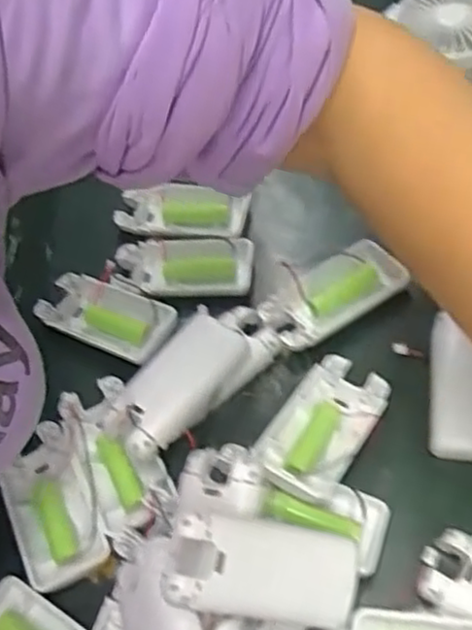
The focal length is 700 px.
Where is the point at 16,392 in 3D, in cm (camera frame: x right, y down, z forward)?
(-9.7, 3.5, 30.9)

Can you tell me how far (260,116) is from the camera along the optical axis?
0.260m

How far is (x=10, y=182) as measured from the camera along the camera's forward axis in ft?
0.942

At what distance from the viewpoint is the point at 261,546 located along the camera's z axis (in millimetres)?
315

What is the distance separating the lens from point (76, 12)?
0.223 metres

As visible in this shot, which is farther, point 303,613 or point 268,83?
point 303,613

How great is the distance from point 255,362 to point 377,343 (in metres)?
0.077

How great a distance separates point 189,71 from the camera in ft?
0.780

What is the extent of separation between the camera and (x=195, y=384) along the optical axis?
411 mm

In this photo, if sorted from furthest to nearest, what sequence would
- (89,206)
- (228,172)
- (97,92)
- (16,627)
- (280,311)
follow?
(89,206), (280,311), (16,627), (228,172), (97,92)

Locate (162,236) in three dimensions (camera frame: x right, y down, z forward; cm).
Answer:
(-5.1, -5.5, 49.4)

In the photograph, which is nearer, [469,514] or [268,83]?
[268,83]

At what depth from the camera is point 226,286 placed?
464 millimetres

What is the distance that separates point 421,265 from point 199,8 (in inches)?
5.28

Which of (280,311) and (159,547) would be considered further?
(280,311)

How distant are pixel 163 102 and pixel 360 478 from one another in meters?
0.237

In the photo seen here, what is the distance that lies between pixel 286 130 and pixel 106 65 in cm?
7.3

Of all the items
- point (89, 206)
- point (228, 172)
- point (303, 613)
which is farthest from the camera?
point (89, 206)

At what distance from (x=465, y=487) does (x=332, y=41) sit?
0.246 m

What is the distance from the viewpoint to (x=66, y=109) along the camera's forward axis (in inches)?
9.43

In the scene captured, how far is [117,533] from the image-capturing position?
0.374 metres

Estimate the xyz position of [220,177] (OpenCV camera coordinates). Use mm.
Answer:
(-6, -56, 288)

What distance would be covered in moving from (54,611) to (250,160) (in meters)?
0.249
